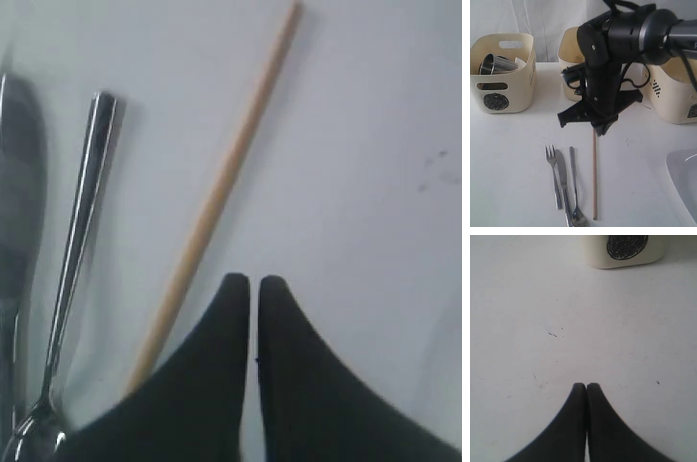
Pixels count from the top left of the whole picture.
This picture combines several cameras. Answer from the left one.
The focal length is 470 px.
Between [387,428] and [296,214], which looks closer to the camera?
[387,428]

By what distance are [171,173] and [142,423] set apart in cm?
15.5

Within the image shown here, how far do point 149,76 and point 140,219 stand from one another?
0.206 ft

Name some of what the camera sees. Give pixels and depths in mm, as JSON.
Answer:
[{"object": "spoon", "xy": [73, 249], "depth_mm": 218}, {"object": "chopstick", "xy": [223, 183], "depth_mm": 215}]

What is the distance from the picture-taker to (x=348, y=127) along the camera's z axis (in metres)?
0.211

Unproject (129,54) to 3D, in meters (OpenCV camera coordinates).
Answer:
(-0.043, -0.076, 0.205)

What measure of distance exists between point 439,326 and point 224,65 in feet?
0.523

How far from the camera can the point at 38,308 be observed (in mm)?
225

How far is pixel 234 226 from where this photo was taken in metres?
0.219

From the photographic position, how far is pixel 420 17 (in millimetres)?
203

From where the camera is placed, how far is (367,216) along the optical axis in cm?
21.8

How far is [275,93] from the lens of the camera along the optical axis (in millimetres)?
208

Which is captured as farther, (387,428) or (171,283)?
(171,283)

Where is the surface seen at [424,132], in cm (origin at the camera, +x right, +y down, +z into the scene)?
(8.8, -4.5, 21.1)

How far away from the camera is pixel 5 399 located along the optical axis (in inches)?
9.16

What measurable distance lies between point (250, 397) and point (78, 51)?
0.178 m

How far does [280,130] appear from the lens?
0.211m
